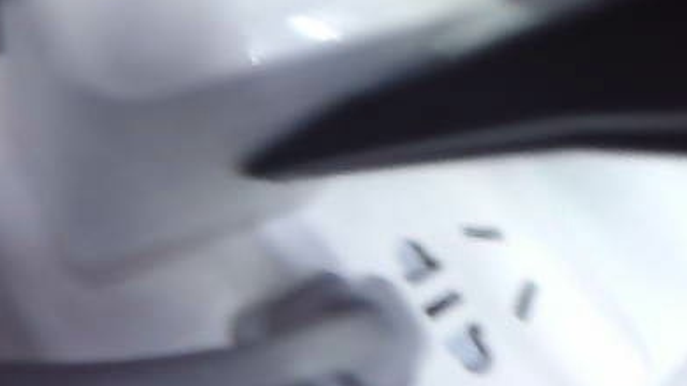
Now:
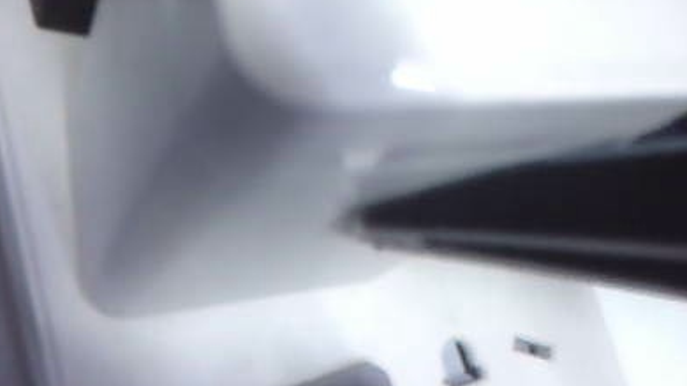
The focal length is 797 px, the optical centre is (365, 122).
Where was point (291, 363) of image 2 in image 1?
[265, 271]
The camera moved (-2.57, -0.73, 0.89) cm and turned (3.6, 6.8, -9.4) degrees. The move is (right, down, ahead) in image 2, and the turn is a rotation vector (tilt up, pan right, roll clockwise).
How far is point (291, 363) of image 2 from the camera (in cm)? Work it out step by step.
In image 1: (265, 271)
Lens distortion: small
Corrected for the turn = (265, 271) rotated by (-3.6, -6.8, 9.4) degrees = (137, 301)
Shift in x = 137 - 291 = -154 px
Pixels from centre = 137 - 365 = -228 px
Depth = (focal length * move right - pixels from centre * move ahead) / shift = (797 * (-2.57) - (-228) * 0.89) / (-154) = (-2048.29 - (-202.92)) / (-154) = -1845.37 / (-154) = 12.0 cm
